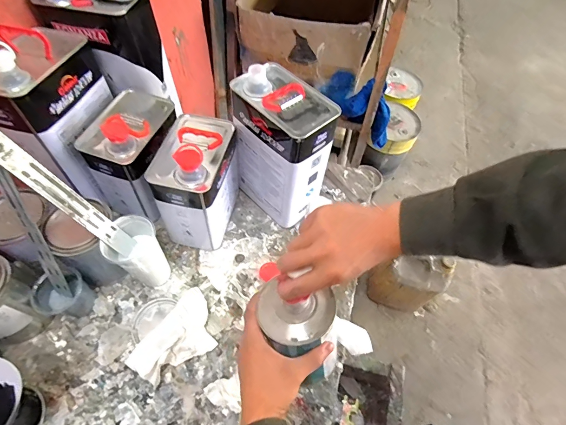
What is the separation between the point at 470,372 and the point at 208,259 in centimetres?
123.7

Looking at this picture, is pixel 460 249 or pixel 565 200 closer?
pixel 565 200

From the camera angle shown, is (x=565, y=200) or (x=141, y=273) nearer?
(x=565, y=200)

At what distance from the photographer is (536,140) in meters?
2.03

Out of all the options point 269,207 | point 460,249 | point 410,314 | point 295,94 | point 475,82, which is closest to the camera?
point 460,249

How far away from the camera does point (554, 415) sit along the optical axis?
4.135ft

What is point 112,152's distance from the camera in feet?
1.81

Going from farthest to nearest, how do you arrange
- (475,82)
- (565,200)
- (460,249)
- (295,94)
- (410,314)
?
(475,82) → (410,314) → (295,94) → (460,249) → (565,200)

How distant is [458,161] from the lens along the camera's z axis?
1.93m

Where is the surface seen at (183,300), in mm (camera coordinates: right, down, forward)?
(-173, 153, 589)

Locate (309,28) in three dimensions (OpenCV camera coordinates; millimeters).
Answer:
(66, -461, 846)

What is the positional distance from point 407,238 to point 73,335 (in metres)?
0.56

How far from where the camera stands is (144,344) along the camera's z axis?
55.4cm

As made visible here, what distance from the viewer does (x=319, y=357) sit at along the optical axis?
40.4cm

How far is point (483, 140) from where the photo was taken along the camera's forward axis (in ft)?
6.73

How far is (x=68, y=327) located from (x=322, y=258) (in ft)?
1.64

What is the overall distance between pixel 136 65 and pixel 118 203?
257mm

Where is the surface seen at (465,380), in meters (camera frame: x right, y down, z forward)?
(0.714, 0.656, 1.323)

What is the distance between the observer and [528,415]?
1.26 m

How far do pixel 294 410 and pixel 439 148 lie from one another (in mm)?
1801

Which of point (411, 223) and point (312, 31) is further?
point (312, 31)

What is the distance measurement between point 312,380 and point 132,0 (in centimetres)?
68.5

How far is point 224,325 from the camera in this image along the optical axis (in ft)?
1.92
